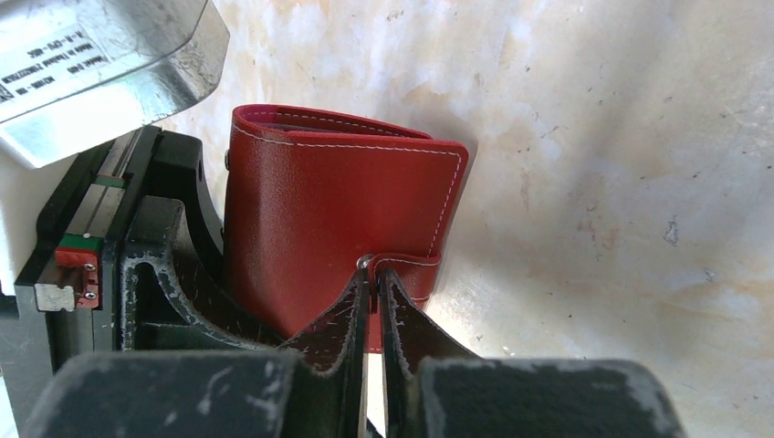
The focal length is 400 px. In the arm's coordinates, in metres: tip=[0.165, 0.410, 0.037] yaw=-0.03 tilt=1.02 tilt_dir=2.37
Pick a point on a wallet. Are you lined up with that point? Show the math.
Wallet: pixel (345, 186)
Going straight down, the gripper lands at: (420, 262)
Error right in the picture ~ 0.006 m, ignoring height (the point only appears left of the landing spot because of the viewpoint)
Error up in the picture ~ 0.036 m
Picture right, in the arm's axes = (cos(yaw), sin(yaw)) = (cos(-0.03), sin(-0.03)) = (1.000, -0.030)
Picture up, in the arm's axes = (-sin(yaw), cos(yaw)) = (0.030, 1.000)
Move = error right * picture right + error up * picture up = 0.006 * (1.000, -0.030) + 0.036 * (0.030, 1.000) = (0.007, 0.036) m
Target = tip + move = (0.165, 0.410) + (0.007, 0.036) = (0.172, 0.446) m
Distance to move = sqrt(0.007**2 + 0.036**2) = 0.037 m
Lined up (within 0.02 m)? 0.037 >= 0.02, so no
